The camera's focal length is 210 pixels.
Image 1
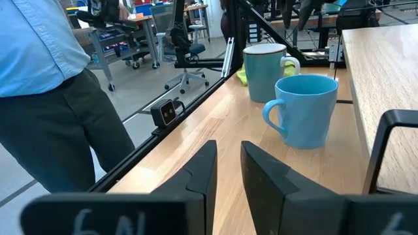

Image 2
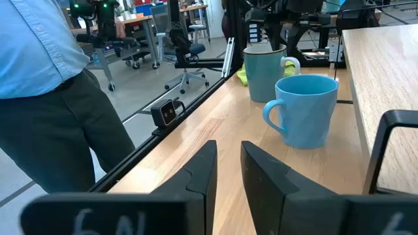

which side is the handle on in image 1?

right

